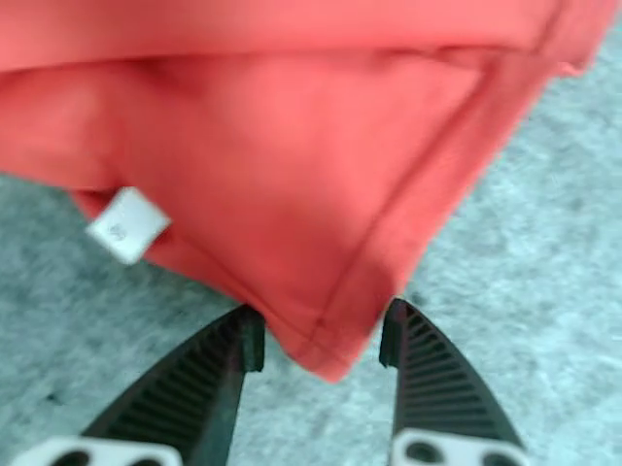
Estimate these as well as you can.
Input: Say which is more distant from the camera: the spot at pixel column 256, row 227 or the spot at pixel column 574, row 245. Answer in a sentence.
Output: The spot at pixel column 574, row 245 is further away.
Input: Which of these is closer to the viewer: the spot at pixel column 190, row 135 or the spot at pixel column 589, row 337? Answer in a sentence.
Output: The spot at pixel column 190, row 135 is in front.
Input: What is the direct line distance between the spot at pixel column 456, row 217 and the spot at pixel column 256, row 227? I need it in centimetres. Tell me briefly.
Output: Around 6.5 centimeters.
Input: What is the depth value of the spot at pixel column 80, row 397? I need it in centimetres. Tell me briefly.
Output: Around 12.7 centimeters.
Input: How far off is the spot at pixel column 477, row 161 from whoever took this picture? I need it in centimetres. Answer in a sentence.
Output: The spot at pixel column 477, row 161 sits about 12.6 centimeters away.
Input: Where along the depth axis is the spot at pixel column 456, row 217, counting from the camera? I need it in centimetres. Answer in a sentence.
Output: That's 14.1 centimeters.
